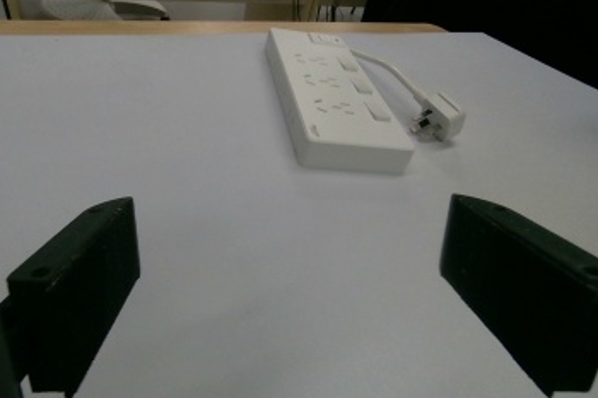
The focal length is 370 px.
(1) Would turning the camera to the left make the plug drift toward the edge of the frame?
Solution: yes
(2) To slide the power strip away from the plug, which way should I push it, right or left, from the camera's view?
Solution: left
